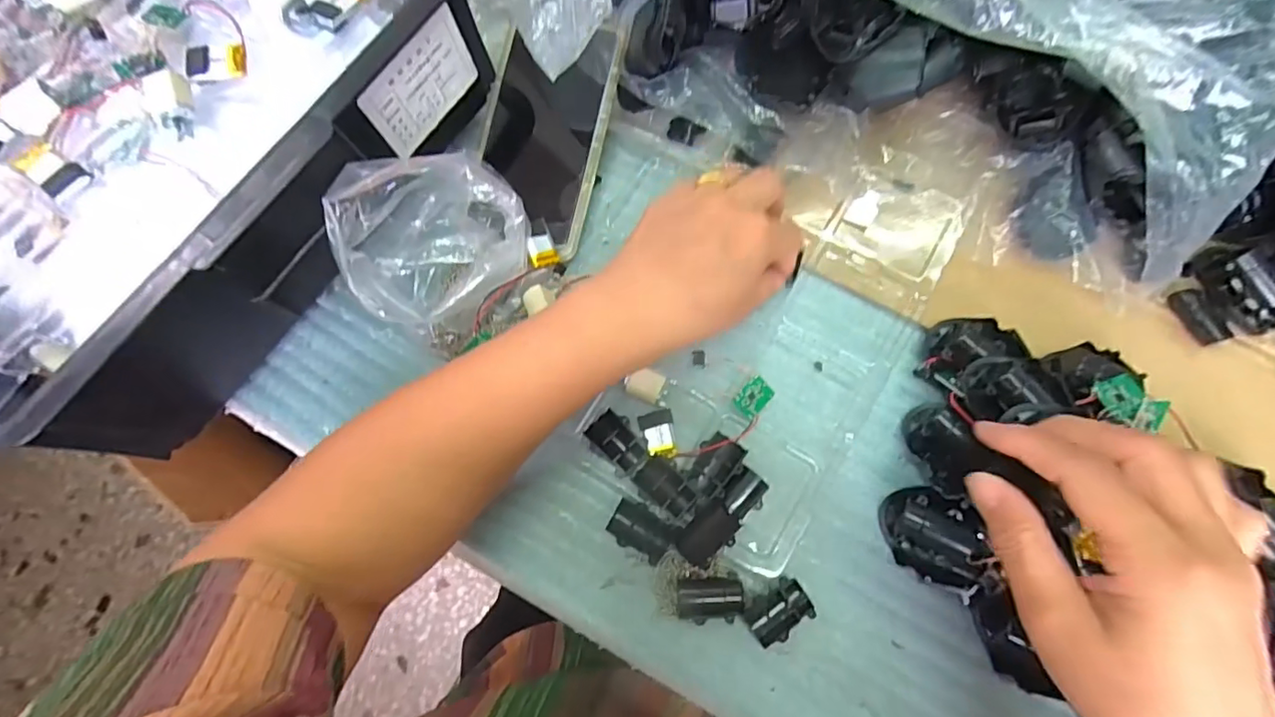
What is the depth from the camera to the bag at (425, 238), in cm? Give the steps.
Edges: (326, 228), (528, 228)
Actual size across the line of sight ~ 12.2 cm
Apparent size = 528 - 326 = 202 px
Focal length ~ 570 px
Distance = focal length * actual size / apparent size = 570 * 12.2 / 202 = 34.4 cm
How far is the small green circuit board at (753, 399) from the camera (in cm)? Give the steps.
Edges: (766, 382), (738, 411)
Actual size across the line of sight ~ 2.5 cm
Apparent size = sqrt((766 - 738)**2 + (411 - 382)**2) = 40 px
Distance = focal length * actual size / apparent size = 570 * 2.5 / 40 = 35.6 cm
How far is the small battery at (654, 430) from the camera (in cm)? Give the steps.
Edges: (658, 408), (665, 458)
Actual size across the line of sight ~ 3.1 cm
Apparent size = sqrt((665 - 658)**2 + (458 - 408)**2) = 50 px
Distance = focal length * actual size / apparent size = 570 * 3.1 / 50 = 35.3 cm
